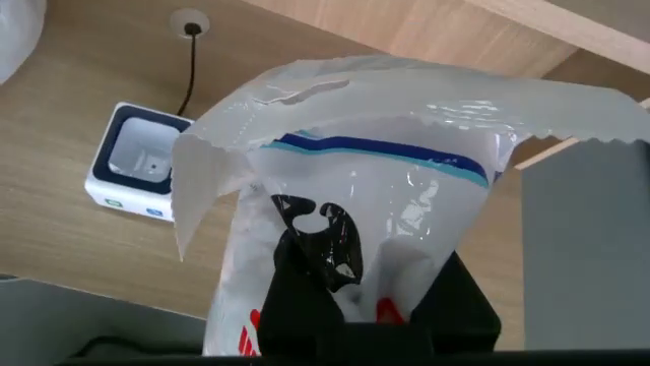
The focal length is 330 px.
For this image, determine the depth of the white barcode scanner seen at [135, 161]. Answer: 35.8 cm.
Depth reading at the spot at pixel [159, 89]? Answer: 45.0 cm.
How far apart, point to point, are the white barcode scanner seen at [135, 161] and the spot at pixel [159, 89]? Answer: 14.0 cm.
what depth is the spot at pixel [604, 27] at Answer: 23.7 cm.
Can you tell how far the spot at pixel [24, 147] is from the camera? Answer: 38.8 cm.
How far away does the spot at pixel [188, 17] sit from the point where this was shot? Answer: 49.7 cm.
